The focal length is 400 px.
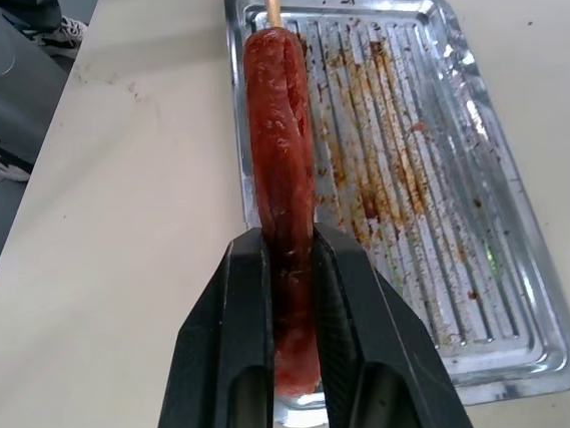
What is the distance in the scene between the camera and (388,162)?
0.211m

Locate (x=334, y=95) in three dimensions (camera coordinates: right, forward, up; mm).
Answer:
(27, 221, 66)

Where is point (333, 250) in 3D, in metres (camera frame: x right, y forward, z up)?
(0.009, 0.079, -0.007)

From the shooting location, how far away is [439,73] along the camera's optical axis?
0.771 ft

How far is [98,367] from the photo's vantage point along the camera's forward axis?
6.07 inches

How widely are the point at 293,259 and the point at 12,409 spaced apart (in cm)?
13.3

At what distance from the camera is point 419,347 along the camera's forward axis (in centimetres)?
6.2

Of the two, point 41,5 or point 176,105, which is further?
point 41,5

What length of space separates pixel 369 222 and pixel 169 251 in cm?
9.7

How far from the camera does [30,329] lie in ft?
0.503

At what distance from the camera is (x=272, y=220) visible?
0.090m

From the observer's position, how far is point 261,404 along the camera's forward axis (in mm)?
60

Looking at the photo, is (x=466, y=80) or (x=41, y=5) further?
(x=41, y=5)

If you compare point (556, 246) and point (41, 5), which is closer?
point (556, 246)

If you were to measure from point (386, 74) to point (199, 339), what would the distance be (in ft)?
0.692

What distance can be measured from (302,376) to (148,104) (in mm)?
161

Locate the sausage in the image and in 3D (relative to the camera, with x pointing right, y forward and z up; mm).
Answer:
(279, 135), at (-1, 91, 18)

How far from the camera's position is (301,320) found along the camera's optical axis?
0.090 m
